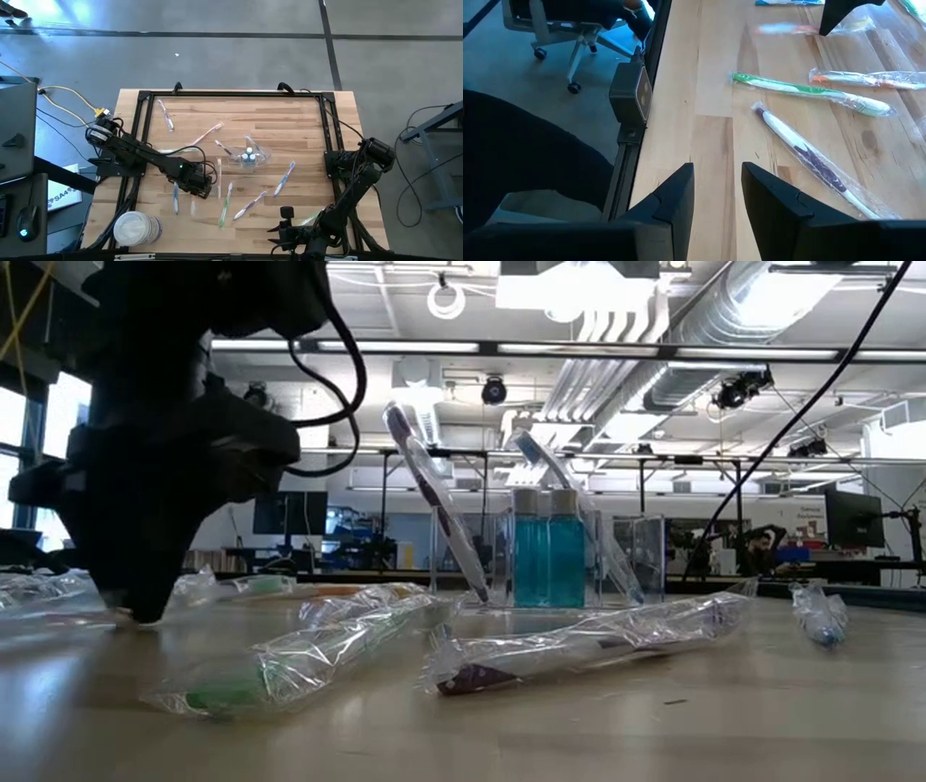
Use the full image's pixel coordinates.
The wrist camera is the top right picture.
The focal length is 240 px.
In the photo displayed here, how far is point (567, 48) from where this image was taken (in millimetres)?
1508

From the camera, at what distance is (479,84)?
4.324 feet

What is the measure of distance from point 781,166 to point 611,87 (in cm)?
18.2

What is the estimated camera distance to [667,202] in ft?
0.224

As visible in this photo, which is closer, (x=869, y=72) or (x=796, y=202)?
(x=796, y=202)

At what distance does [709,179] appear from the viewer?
0.745ft

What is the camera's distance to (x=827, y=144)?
0.838ft

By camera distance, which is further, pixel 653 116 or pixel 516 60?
pixel 516 60

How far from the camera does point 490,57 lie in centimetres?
143.8

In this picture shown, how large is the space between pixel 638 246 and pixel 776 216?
47 mm

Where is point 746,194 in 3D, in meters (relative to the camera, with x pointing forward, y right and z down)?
(0.095, 0.019, 0.026)

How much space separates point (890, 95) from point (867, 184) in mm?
145

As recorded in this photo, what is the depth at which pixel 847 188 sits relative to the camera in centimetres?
22.5

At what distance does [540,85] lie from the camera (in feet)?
4.372

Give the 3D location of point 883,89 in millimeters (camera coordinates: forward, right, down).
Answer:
(305, 242, -53)

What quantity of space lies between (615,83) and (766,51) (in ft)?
0.725

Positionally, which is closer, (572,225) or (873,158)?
(572,225)
